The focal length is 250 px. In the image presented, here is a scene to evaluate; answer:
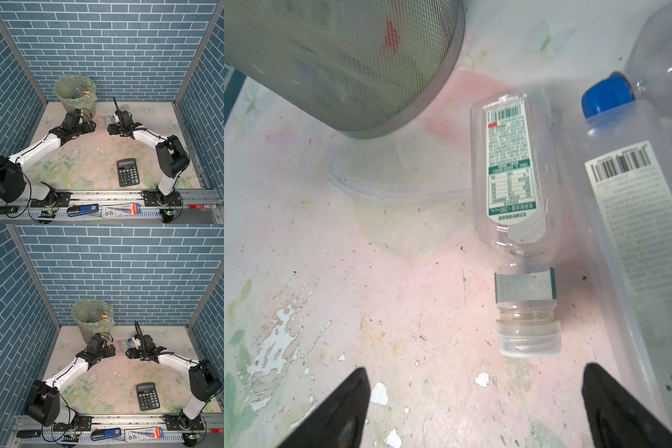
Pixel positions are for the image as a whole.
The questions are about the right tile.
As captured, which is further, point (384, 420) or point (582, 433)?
point (384, 420)

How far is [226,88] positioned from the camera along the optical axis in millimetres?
534

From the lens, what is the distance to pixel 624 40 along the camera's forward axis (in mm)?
204

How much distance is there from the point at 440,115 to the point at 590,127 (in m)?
0.168

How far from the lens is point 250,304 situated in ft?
1.115

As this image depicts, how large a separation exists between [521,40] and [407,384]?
321 millimetres

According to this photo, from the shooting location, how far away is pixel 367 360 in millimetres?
241

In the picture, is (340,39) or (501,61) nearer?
(340,39)

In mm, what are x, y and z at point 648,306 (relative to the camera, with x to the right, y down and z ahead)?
(95, 36, 109)

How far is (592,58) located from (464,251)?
194mm

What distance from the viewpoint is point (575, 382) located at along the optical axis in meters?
0.161

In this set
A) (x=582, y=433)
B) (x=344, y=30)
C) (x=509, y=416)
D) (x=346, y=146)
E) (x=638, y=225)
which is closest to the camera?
(x=638, y=225)

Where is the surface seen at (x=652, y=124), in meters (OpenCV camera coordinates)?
(0.112, -0.051, 0.129)

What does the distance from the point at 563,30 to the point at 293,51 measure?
23.0cm

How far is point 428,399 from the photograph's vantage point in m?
0.206

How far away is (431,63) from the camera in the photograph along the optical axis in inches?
10.24

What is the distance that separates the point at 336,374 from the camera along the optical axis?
9.99 inches
